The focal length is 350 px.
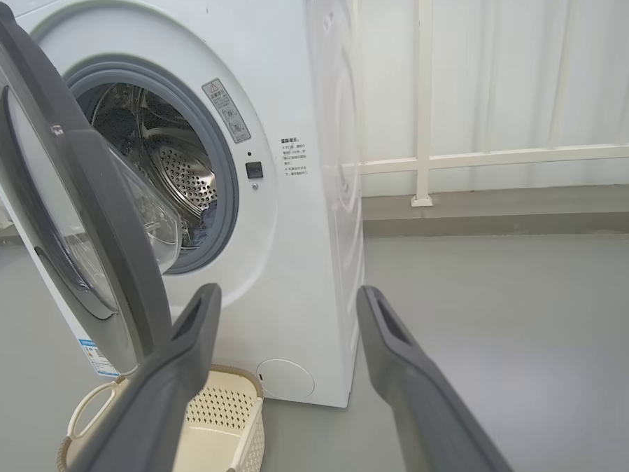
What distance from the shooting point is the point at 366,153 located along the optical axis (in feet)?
3.976

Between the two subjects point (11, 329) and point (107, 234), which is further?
point (11, 329)

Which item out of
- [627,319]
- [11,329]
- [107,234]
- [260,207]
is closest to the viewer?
[107,234]

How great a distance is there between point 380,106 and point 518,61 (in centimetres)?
39.6

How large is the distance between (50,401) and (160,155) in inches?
24.08

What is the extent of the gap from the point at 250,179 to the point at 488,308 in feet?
2.189

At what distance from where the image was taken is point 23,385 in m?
0.734

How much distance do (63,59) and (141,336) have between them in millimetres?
400

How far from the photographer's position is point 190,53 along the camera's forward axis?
392 millimetres

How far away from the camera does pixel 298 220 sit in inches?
17.67

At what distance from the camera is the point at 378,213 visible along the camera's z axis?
1222mm

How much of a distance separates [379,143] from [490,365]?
76.5 cm

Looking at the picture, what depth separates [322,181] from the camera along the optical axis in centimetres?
42.2

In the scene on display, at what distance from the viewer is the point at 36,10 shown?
37.6cm

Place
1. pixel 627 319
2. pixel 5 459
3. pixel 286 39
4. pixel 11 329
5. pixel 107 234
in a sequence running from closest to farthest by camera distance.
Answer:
pixel 107 234, pixel 286 39, pixel 5 459, pixel 627 319, pixel 11 329

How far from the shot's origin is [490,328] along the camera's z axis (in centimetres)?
77.7

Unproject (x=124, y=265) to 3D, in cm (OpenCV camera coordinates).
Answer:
(-14.7, 2.3, 25.2)

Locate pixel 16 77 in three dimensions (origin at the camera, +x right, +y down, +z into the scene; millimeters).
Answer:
(-216, -116, 224)

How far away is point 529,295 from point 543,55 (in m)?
0.682

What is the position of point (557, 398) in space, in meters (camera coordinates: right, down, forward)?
(0.404, 0.270, 0.603)

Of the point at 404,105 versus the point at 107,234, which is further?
the point at 404,105

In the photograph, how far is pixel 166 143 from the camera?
2.581 feet

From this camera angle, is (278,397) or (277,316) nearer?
(277,316)
